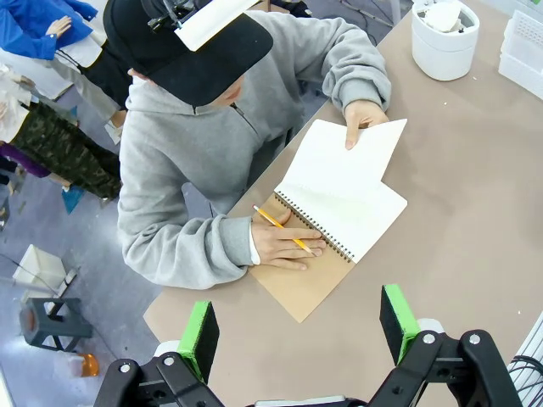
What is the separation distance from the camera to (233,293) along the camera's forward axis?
0.56 metres

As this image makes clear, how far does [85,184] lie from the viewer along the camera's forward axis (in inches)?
67.09

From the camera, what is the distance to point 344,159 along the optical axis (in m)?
0.50

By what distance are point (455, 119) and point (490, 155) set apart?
0.338 feet

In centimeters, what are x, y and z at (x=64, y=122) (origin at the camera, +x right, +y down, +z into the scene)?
(-119.8, -49.3, 144.3)

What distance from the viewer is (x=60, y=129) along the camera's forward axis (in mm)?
1401

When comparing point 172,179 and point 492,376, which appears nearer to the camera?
point 492,376

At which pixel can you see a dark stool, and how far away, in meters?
(51, 321), 1.437 meters

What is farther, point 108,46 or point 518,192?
point 108,46

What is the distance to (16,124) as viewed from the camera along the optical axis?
1149 mm

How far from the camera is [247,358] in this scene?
0.51m

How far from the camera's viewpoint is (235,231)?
51.6cm

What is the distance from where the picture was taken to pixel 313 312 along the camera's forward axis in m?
0.50

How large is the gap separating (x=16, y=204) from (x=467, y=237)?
3786mm

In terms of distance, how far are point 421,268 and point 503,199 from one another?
0.675 feet

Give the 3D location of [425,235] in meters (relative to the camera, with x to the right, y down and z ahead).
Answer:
(0.262, 0.047, 0.476)

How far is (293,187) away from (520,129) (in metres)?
0.49
